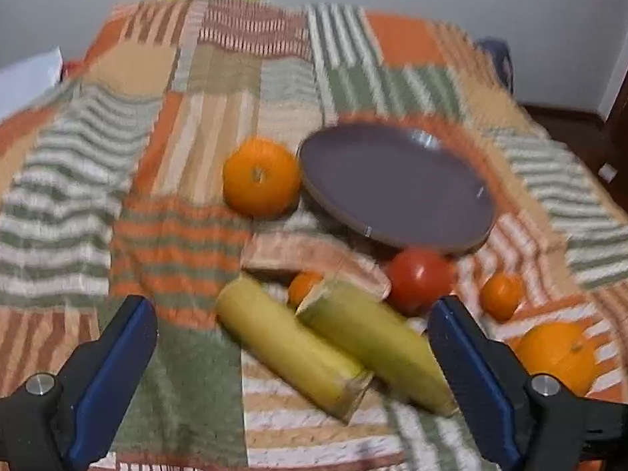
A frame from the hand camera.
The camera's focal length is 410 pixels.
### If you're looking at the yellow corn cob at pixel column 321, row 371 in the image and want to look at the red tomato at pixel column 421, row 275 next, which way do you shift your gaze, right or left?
Right.

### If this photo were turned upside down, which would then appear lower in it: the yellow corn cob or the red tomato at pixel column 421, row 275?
The red tomato.

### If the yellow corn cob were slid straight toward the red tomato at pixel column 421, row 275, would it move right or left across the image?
Right.

